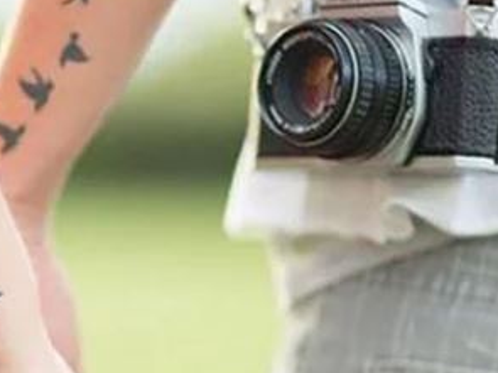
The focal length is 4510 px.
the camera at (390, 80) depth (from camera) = 2.27 metres
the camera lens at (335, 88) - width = 0.07 metres
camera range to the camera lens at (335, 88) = 2.26 metres
